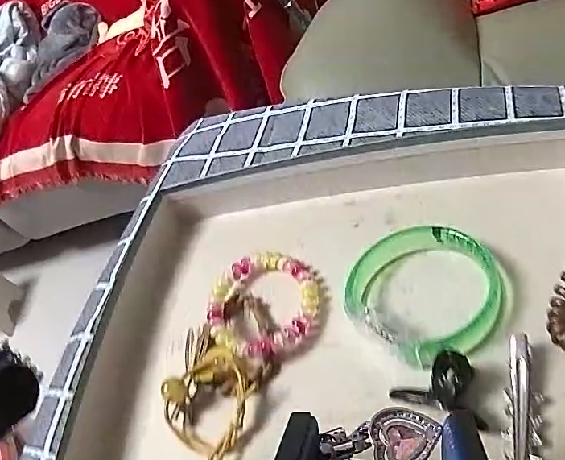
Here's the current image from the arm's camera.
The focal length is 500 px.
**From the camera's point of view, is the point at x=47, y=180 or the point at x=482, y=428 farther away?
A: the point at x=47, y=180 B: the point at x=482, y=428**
A

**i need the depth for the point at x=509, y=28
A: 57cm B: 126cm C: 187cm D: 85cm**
A

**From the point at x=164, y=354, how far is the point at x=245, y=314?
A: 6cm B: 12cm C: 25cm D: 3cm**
A

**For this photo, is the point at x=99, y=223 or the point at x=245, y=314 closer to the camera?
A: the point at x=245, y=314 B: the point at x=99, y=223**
A

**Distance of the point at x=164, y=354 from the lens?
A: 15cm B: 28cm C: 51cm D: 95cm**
B

